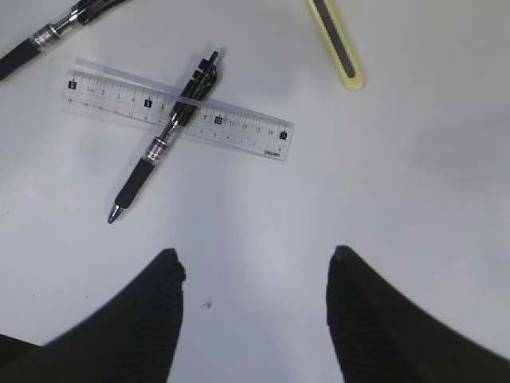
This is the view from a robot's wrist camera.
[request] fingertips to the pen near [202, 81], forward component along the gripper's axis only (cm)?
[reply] 18.3 cm
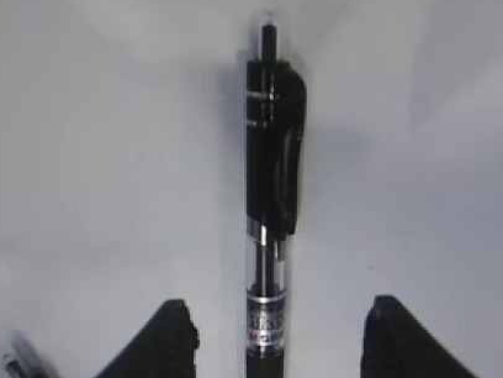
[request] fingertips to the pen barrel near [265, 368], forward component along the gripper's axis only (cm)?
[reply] 4.2 cm
